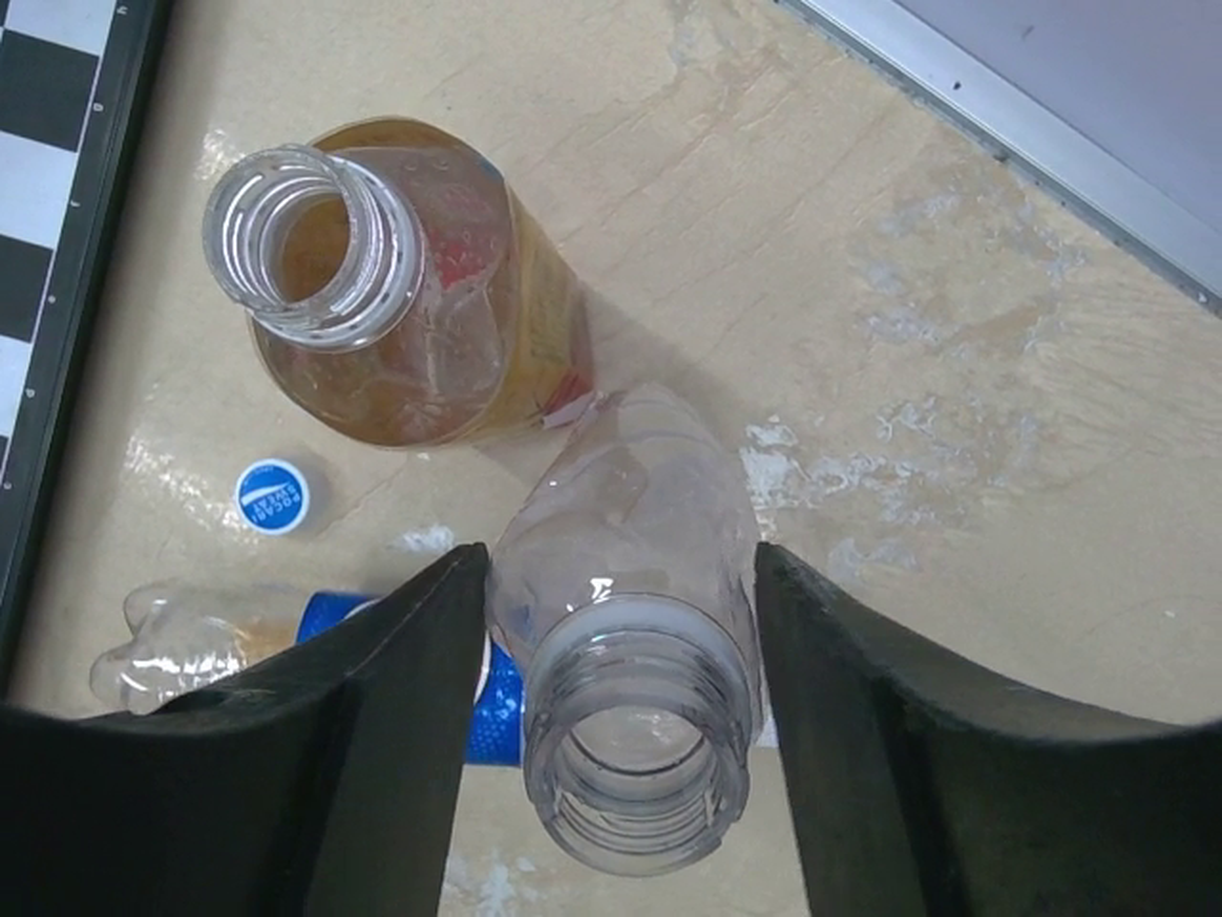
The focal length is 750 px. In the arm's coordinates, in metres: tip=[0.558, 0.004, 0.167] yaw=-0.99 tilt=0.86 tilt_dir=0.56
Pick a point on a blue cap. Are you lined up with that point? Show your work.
Blue cap: at (273, 491)
Spot straight below the gripper: (619, 560)
Error right in the image: about -0.128 m
Error up in the image: about 0.009 m
Image right, in the arm's axes = (cos(yaw), sin(yaw)) = (cos(-0.99), sin(-0.99)) = (0.549, -0.836)
Image up, in the arm's axes = (-sin(yaw), cos(yaw)) = (0.836, 0.549)
Move = error right * image right + error up * image up = -0.128 * (0.549, -0.836) + 0.009 * (0.836, 0.549) = (-0.063, 0.112) m
New position = tip + move = (0.558, 0.004) + (-0.063, 0.112) = (0.495, 0.116) m
Length of the move = sqrt((-0.063)^2 + 0.112^2) = 0.129 m
Lined up (within 0.02 m)? 0.129 >= 0.02, so no
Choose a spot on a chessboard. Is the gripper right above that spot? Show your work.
Chessboard: at (79, 58)
Spot straight below the gripper: (619, 560)
Error right in the image: about -0.192 m
Error up in the image: about 0.164 m
Image right, in the arm's axes = (cos(yaw), sin(yaw)) = (cos(-0.99), sin(-0.99)) = (0.549, -0.836)
Image up, in the arm's axes = (-sin(yaw), cos(yaw)) = (0.836, 0.549)
Move = error right * image right + error up * image up = -0.192 * (0.549, -0.836) + 0.164 * (0.836, 0.549) = (0.032, 0.251) m
New position = tip + move = (0.558, 0.004) + (0.032, 0.251) = (0.590, 0.255) m
Length of the move = sqrt(0.032^2 + 0.251^2) = 0.253 m
Lined up (within 0.02 m)? 0.253 >= 0.02, so no
